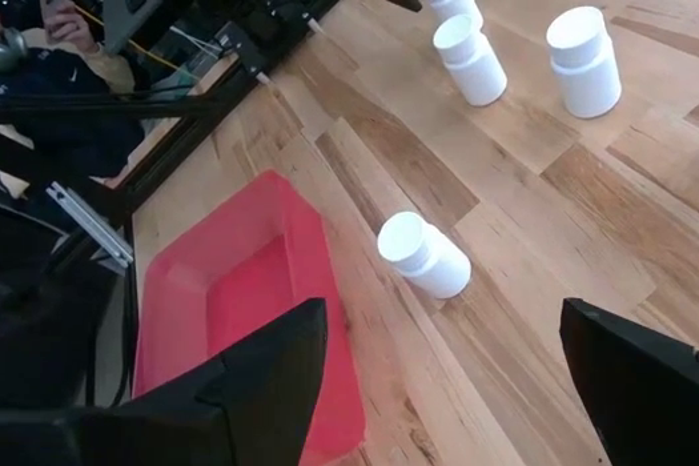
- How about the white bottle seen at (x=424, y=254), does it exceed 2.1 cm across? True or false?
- True.
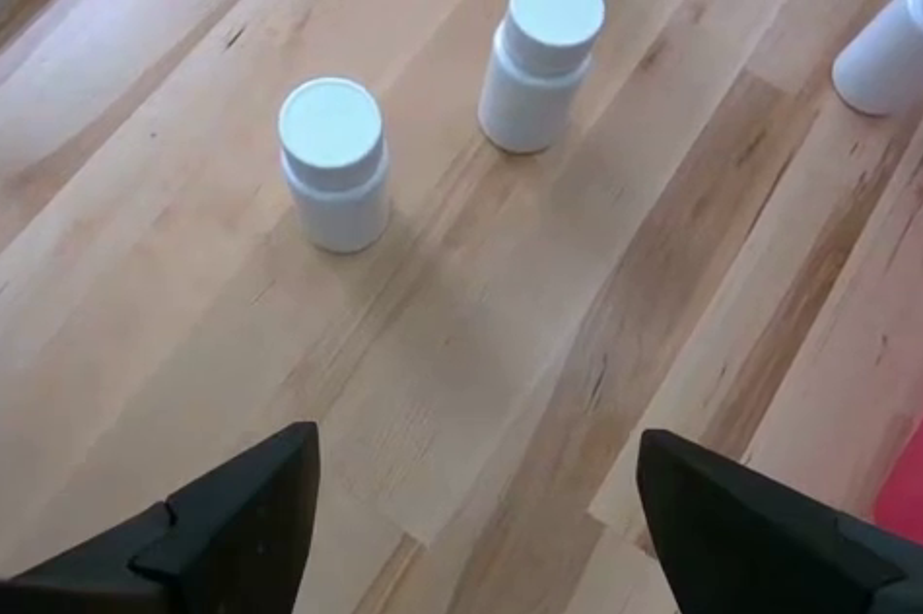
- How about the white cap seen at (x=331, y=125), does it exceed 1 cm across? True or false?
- True.
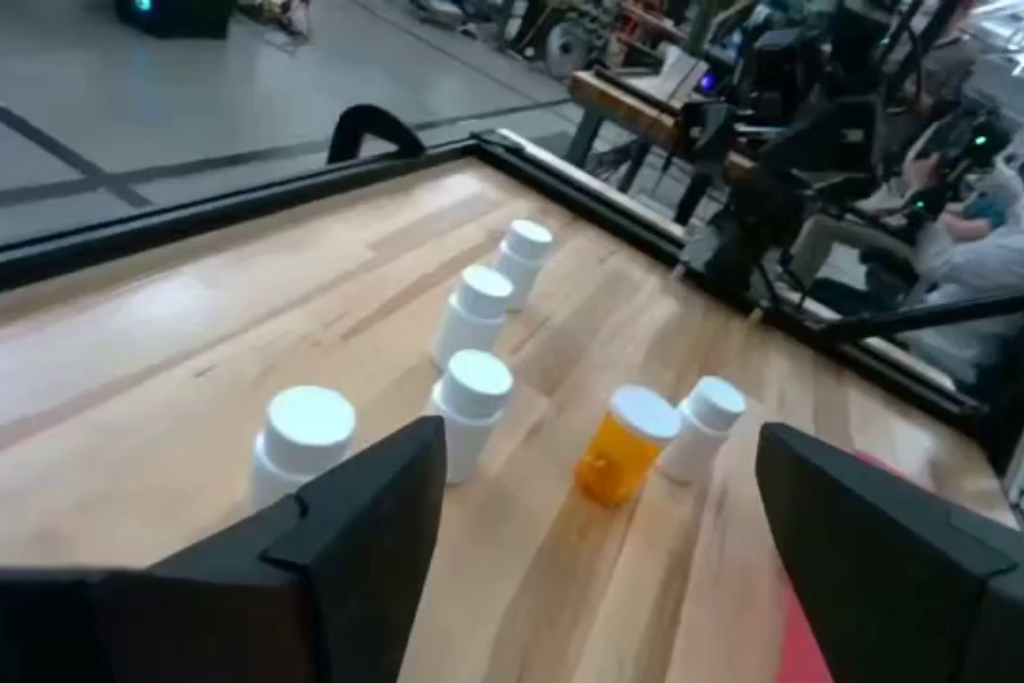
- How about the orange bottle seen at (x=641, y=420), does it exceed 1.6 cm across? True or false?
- True.
